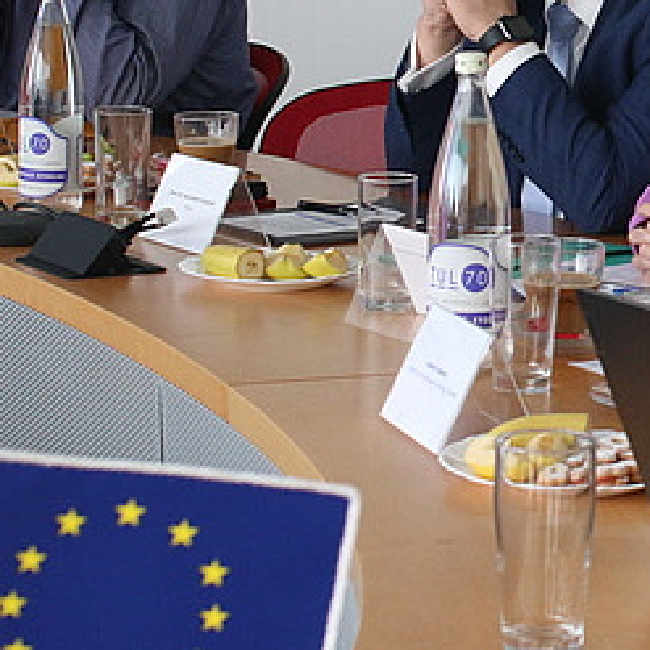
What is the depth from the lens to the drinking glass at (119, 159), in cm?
309.7
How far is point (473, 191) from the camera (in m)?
2.601
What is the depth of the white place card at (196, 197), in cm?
293.7
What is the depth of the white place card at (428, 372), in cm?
222.0
